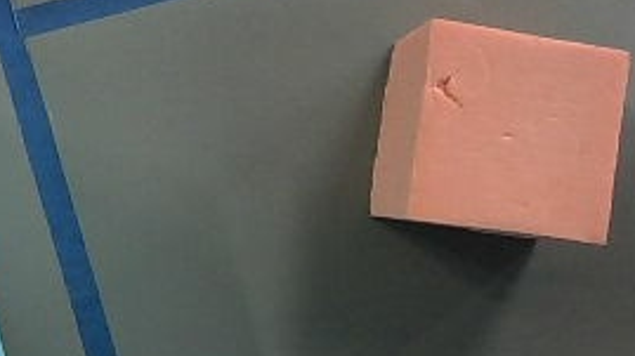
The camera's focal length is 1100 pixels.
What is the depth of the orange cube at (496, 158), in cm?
33.0
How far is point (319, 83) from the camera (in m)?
0.38
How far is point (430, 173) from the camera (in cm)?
32.6
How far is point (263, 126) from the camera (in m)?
0.38
